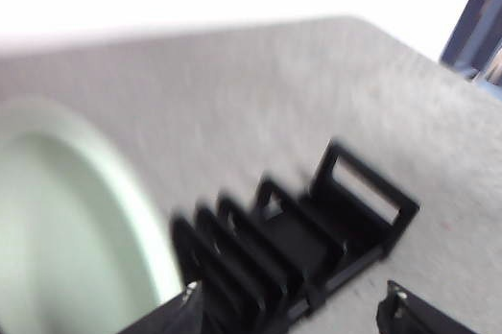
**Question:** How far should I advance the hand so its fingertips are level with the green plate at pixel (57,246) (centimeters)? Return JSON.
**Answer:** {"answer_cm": 14}

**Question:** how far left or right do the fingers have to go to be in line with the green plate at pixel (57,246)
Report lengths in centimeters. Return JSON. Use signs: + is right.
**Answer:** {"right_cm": -15}

